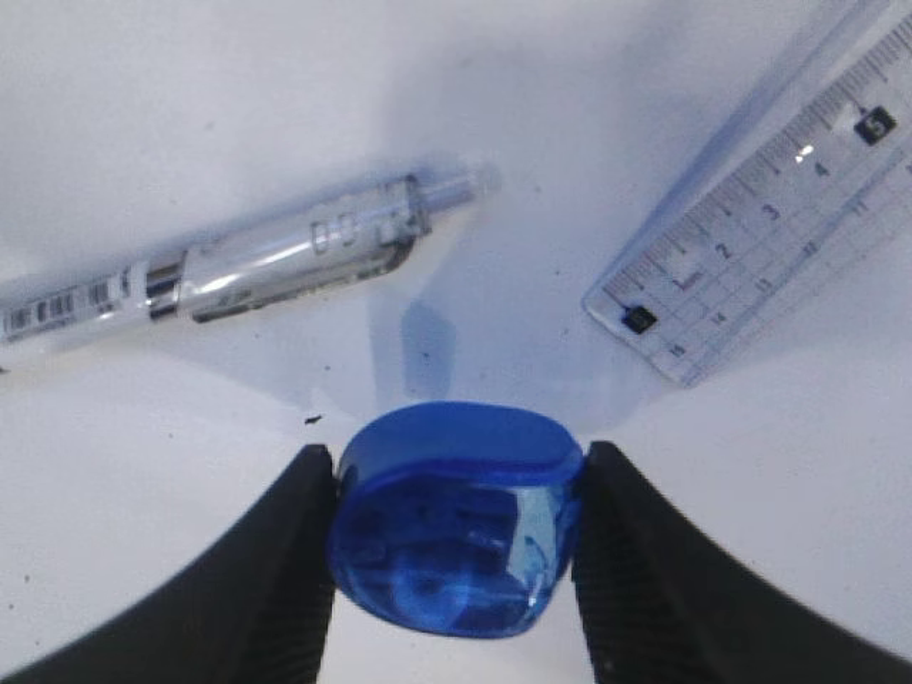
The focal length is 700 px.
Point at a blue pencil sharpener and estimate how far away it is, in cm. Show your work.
Pixel: (453, 530)
Endpoints: (341, 501), (576, 535)
Apparent size = sqrt((576 - 341)**2 + (535 - 501)**2) = 237 px
True size ~ 3.7 cm
Distance = focal length * true size / apparent size = 700 * 3.7 / 237 = 10.9 cm
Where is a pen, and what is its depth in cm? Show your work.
Pixel: (349, 238)
Endpoints: (232, 232), (255, 308)
Apparent size = sqrt((255 - 232)**2 + (308 - 232)**2) = 79 px
True size ~ 1.4 cm
Distance = focal length * true size / apparent size = 700 * 1.4 / 79 = 12.4 cm
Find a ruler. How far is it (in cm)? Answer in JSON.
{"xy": [821, 193], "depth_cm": 12.0}
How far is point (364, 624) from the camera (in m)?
0.179
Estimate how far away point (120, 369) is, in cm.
14.2
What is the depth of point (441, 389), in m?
0.144
